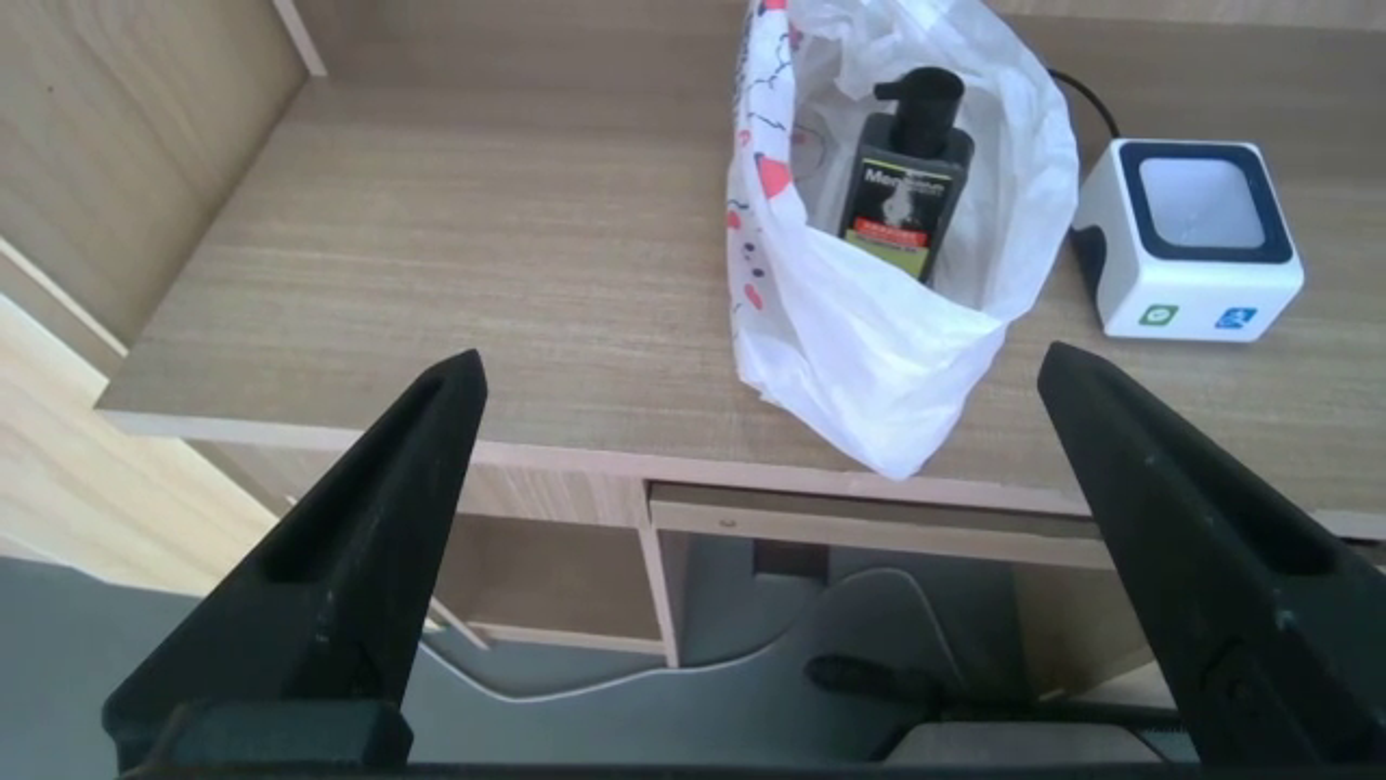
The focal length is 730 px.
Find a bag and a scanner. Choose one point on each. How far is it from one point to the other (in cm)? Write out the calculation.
Bag: at (869, 345), depth ≈ 31.5 cm
Scanner: at (1192, 206), depth ≈ 41.6 cm
Gap in the image plane ≈ 23.2 cm
Depth gap = 41.6 - 31.5 = 10.1 cm
Total distance = sqrt(gap in the image plane^2 + depth gap^2) = sqrt(23.2^2 + 10.1^2) = 25.3 cm
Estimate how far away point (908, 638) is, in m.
1.019
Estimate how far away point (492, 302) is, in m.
0.451
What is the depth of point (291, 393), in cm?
41.7
